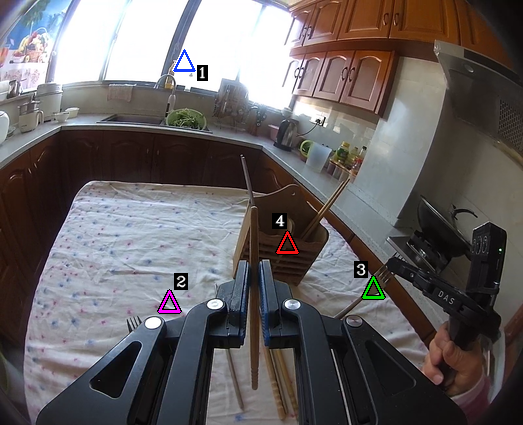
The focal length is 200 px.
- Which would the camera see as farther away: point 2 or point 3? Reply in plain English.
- Looking at point 2 and point 3, the one further back is point 2.
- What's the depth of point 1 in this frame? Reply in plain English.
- From where the picture was taken, point 1 is about 137.5cm away.
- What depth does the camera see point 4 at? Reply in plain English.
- Point 4 is at a depth of 33.7cm.
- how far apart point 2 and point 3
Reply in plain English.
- Going straight from point 2 to point 3 covers 30.1cm.
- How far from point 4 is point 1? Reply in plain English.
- A string stretched from point 1 to point 4 would measure 190.4cm.
